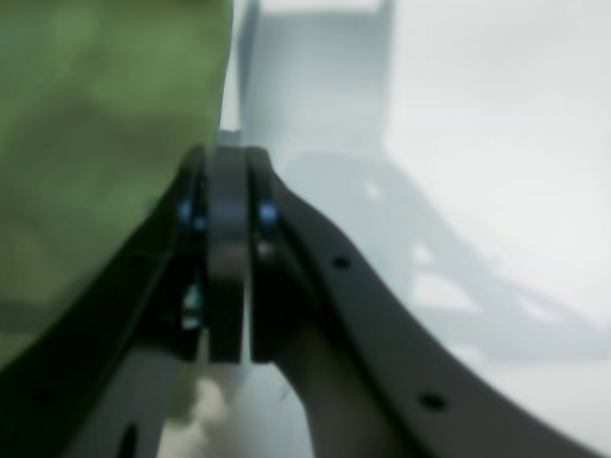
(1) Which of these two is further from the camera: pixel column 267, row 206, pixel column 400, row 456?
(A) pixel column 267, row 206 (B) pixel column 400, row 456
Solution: (A)
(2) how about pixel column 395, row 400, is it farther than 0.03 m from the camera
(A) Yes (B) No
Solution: (A)
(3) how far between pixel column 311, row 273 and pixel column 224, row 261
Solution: 0.016 m.
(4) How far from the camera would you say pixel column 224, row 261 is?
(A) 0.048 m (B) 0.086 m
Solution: (B)
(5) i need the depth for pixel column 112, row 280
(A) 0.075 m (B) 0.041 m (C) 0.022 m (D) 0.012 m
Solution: (A)
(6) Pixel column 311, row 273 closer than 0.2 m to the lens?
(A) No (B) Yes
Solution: (B)
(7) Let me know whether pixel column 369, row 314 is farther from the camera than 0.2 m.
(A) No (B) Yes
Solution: (A)
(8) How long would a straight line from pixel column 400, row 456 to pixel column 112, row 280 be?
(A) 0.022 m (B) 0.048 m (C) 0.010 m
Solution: (B)
